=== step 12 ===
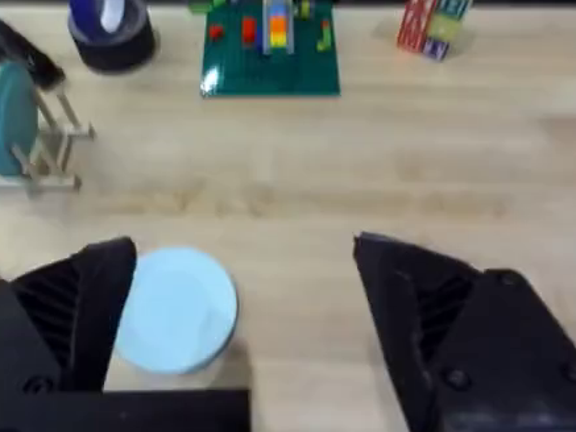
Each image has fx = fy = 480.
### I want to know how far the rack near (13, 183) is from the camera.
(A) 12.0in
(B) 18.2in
B

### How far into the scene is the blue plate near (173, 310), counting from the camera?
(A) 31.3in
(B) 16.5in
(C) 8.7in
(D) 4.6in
B

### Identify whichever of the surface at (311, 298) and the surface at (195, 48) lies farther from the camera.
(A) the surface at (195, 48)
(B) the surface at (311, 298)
A

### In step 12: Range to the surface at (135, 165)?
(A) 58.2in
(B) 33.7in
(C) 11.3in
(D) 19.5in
D

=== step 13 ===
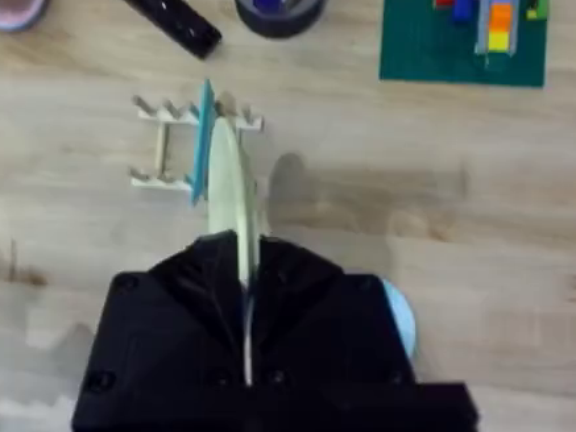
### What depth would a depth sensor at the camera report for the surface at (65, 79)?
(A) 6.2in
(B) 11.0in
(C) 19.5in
C

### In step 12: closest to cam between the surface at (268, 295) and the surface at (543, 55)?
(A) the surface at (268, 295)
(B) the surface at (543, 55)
A

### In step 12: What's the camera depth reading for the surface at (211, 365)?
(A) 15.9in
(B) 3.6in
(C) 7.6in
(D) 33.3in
A

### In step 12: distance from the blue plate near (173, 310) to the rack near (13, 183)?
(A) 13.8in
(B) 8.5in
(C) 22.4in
B

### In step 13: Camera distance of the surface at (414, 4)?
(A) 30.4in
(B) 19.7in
B

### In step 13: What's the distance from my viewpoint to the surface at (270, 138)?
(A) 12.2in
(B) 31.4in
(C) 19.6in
C

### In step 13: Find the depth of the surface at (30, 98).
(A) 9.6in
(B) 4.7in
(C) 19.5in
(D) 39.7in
C

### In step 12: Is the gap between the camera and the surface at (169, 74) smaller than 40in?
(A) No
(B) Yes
B

